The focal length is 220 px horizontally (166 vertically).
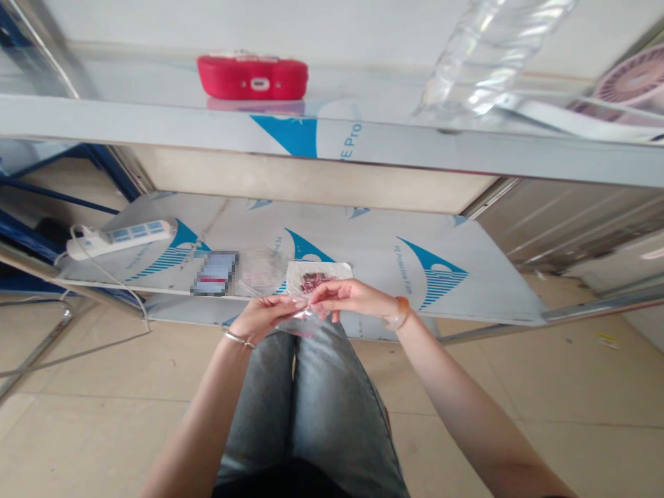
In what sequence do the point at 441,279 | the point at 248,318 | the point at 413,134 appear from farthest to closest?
the point at 441,279 → the point at 248,318 → the point at 413,134

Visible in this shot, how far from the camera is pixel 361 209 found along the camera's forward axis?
0.82 metres

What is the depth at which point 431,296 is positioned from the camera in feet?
1.91

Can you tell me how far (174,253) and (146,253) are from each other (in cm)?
7.1

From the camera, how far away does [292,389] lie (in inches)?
15.68

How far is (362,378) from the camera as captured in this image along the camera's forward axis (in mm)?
414

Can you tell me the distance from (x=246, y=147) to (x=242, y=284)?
1.414ft

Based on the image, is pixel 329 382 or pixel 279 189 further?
pixel 279 189

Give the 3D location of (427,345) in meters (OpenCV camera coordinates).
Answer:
(0.115, 0.161, 0.301)

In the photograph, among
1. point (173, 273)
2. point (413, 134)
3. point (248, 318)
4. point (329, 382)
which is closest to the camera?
point (413, 134)

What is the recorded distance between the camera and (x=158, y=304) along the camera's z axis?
755 millimetres

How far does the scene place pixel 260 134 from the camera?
0.16m

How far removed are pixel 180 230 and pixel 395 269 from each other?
0.63 metres

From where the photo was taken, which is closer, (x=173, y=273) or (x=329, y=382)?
(x=329, y=382)

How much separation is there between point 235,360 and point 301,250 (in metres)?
0.41

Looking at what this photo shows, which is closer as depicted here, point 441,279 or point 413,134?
point 413,134

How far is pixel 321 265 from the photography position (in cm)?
59.6

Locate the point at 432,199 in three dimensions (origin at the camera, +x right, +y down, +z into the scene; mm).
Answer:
(325, -218, 816)

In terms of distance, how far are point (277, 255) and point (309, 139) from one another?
0.46m

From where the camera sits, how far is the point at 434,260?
2.239 ft

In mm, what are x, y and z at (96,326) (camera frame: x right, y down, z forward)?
(-959, 425, 742)

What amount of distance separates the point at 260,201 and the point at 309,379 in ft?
2.28

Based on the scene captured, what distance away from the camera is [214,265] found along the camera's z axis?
0.52 meters
